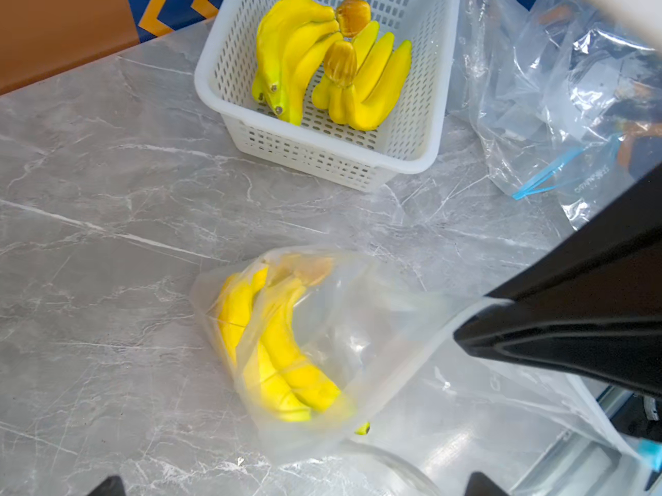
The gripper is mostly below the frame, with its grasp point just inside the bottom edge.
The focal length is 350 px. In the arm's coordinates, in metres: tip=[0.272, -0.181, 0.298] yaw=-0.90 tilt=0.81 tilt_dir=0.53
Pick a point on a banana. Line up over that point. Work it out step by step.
Banana: pixel (368, 111)
Spot straight below the gripper: (259, 443)
Offset right in the picture ≈ 0.122 m
Offset up in the picture ≈ 0.364 m
Picture right, in the arm's axes = (cos(yaw), sin(yaw)) = (cos(-0.90), sin(-0.90)) = (0.622, -0.783)
Picture up, in the arm's axes = (-sin(yaw), cos(yaw)) = (0.783, 0.622)
Move = offset right × picture right + offset up × picture up = 0.122 × (0.622, -0.783) + 0.364 × (0.783, 0.622) = (0.361, 0.131) m
New position = tip + move = (0.272, -0.181) + (0.361, 0.131) = (0.633, -0.050) m
Distance to move = √(0.361² + 0.131²) = 0.384 m
Lined up before moving (within 0.02 m)? 0.384 ≥ 0.02, so no
